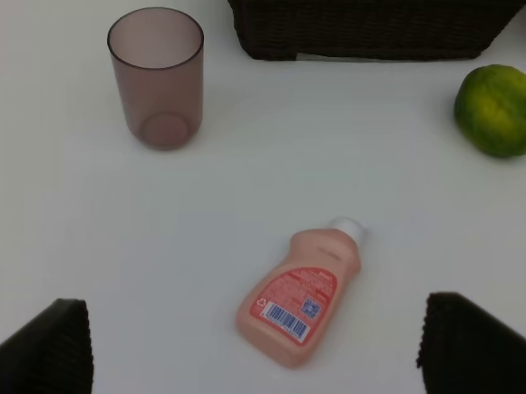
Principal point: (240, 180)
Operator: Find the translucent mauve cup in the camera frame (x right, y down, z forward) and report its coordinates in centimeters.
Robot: [-6.6, -10.9, 43.7]
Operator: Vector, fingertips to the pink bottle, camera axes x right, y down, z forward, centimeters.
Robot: [2.5, 5.8, 23.0]
